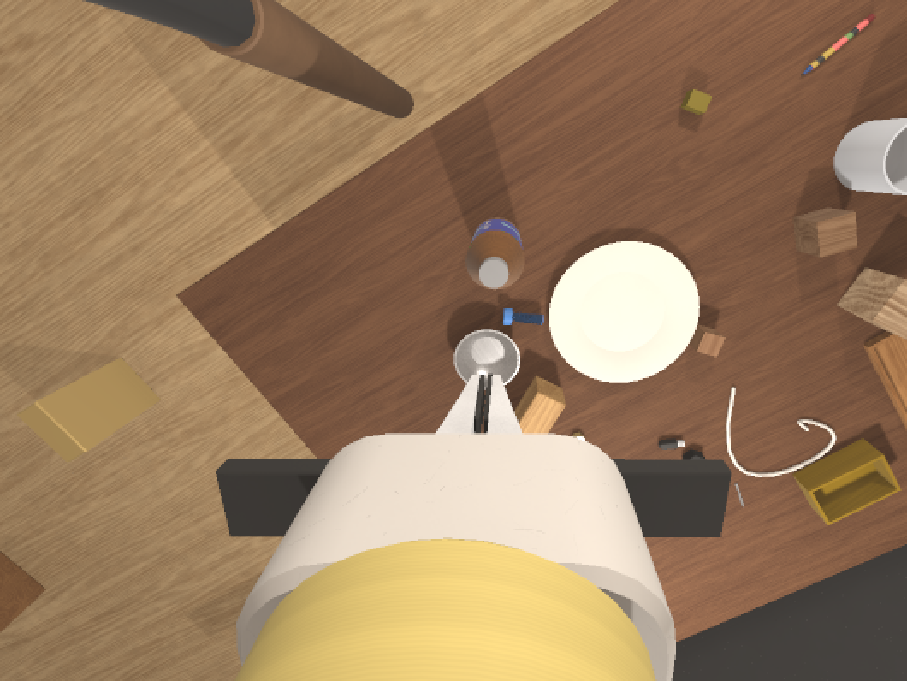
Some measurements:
<question>How far does the hand have to reach forward to get level with the bolt at pixel (x=521, y=317)?
[A] 1522 mm [B] 421 mm [C] 222 mm [D] 801 mm</question>
<answer>B</answer>
<question>Determine the lateral and vertical displacement of the end effector required to align it with the surface at (x=503, y=153) in the gripper's frame.
[A] 1 mm to the right, 95 mm up [B] 1 mm to the right, 95 mm down</question>
<answer>A</answer>
<question>Should the hand be moved left or right to match up with the bolt at pixel (x=521, y=317)?
[A] left [B] right</question>
<answer>B</answer>
<question>How far must the end effector move forward until its tips are level with the surface at (x=503, y=153)?
[A] 439 mm [B] 203 mm [C] 94 mm [D] 43 mm</question>
<answer>A</answer>
<question>How far do the fingertips need to slide left or right to match up with the surface at (x=464, y=278)?
[A] 56 mm to the right [B] 56 mm to the left</question>
<answer>B</answer>
<question>my fingertips and the bottle at pixel (x=495, y=254), less than 600 mm apart?
[A] Yes [B] No</question>
<answer>A</answer>
